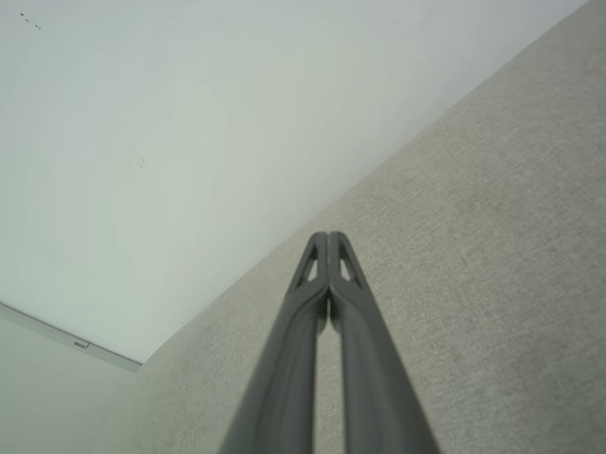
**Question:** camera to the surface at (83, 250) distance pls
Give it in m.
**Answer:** 0.747 m

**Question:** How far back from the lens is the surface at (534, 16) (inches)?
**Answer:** 17.6 in

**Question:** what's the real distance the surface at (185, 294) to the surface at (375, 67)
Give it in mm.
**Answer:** 683 mm

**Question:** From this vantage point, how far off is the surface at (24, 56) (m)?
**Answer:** 0.526 m

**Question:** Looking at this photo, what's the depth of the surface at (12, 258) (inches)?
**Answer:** 30.4 in

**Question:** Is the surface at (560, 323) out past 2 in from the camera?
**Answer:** yes

